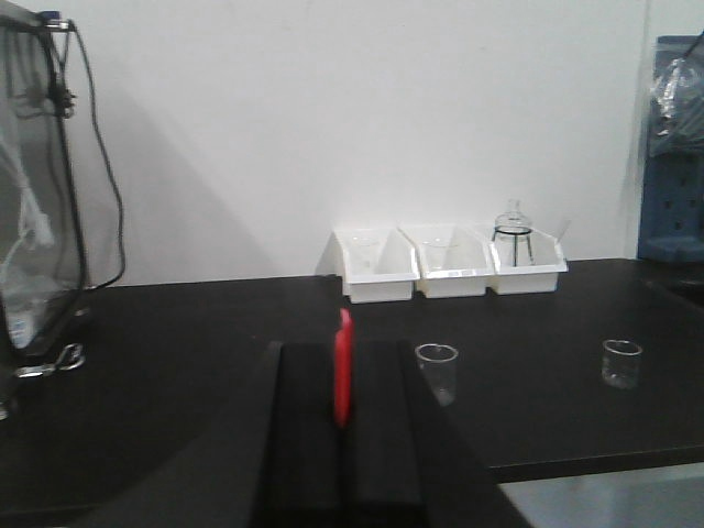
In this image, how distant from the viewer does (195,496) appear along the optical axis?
0.070 metres

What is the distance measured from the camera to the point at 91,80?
1153 millimetres

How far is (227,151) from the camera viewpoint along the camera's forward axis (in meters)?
1.228

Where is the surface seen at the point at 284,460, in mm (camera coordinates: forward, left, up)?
(86, 8, -35)

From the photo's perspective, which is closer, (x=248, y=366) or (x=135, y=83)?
(x=248, y=366)

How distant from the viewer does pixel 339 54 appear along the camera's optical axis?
120.7 cm

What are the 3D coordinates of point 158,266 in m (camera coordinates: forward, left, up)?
(1.274, 0.419, -0.062)

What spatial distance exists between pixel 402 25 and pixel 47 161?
30.58 inches

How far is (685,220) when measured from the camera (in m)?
1.391

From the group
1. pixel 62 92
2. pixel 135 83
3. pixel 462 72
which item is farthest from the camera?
pixel 462 72

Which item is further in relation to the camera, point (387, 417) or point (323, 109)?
point (323, 109)

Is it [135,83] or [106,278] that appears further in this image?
[106,278]

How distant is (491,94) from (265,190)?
1.882 feet

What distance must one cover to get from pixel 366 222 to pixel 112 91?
632 mm

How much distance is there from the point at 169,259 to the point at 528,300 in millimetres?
807

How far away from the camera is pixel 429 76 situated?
1245 millimetres

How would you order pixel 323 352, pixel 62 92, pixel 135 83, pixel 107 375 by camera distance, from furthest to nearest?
pixel 135 83, pixel 62 92, pixel 107 375, pixel 323 352

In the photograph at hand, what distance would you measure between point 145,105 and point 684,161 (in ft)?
4.214

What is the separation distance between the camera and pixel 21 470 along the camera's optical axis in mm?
638

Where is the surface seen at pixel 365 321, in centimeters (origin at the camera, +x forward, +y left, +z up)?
(104.4, -5.3, -15.7)

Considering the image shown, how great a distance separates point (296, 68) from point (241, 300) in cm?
52.4

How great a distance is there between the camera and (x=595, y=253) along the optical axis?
1.415m

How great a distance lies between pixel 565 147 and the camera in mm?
1331
